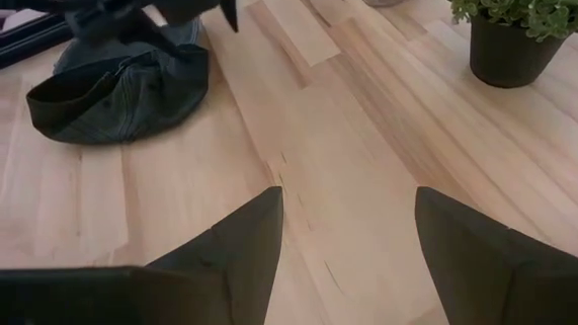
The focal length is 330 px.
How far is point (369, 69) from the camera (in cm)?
35.9
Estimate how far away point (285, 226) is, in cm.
27.7
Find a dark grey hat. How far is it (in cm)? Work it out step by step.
Pixel: (119, 92)
Opposite edges: (29, 104), (207, 72)
Size in the image = sqrt((207 - 29)^2 + (104 - 72)^2) = 181 px
Real size ≈ 19.7 cm
Distance from the camera = focal length * real size / size in the image = 330 * 19.7 / 181 = 35.9 cm
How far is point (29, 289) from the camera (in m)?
0.034
